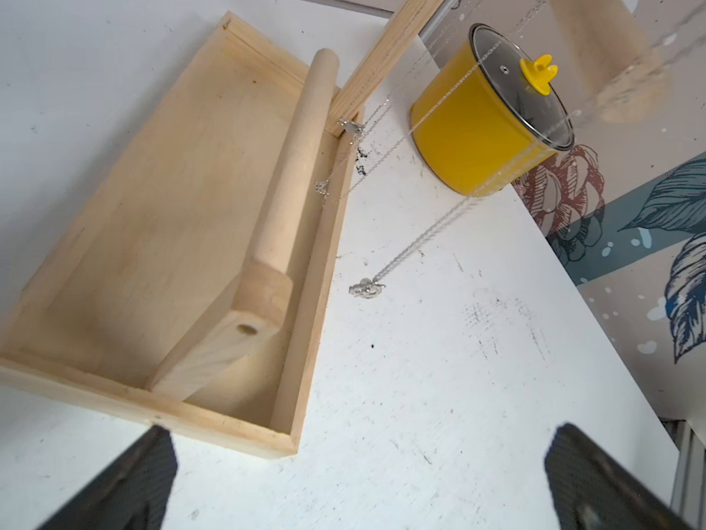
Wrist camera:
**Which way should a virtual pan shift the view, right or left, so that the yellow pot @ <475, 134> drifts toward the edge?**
left

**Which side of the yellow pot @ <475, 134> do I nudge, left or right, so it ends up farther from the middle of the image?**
left

